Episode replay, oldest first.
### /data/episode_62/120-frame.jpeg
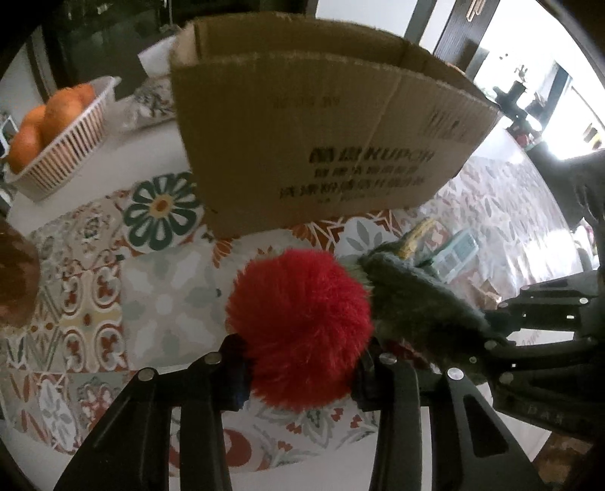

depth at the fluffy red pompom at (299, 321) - 7.7 centimeters.
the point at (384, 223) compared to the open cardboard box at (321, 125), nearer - The open cardboard box at (321, 125).
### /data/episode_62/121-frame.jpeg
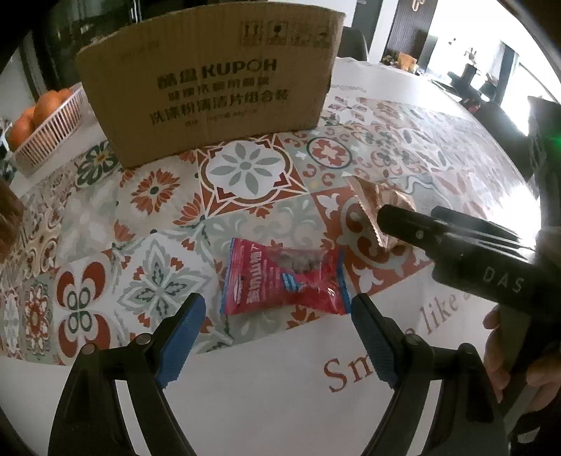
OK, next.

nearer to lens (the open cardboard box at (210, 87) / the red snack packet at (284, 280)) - The red snack packet.
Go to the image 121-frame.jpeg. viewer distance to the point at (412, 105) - 34.0 centimeters.
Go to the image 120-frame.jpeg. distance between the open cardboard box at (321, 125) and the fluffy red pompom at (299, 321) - 9.4 centimeters.
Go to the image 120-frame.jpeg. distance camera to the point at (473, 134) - 12.6 centimeters.
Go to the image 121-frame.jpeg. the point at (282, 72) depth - 15.3 centimeters.
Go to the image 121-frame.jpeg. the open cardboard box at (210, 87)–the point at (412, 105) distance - 43.7 centimeters.
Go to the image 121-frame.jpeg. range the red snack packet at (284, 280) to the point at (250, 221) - 6.6 centimeters.
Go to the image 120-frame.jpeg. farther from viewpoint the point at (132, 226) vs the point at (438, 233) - The point at (438, 233).
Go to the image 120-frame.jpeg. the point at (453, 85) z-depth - 8.4 centimeters.
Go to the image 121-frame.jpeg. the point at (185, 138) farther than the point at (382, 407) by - 8.0 centimeters.
